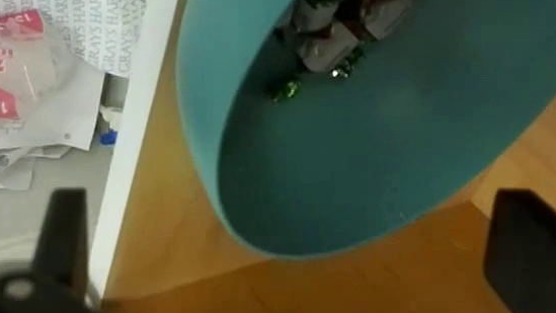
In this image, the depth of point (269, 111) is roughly 32.7 cm.
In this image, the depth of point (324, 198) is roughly 32.8 cm.
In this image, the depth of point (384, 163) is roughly 34.1 cm.
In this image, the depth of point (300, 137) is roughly 33.3 cm.
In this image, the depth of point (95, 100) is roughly 89.5 cm.
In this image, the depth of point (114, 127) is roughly 90.7 cm.
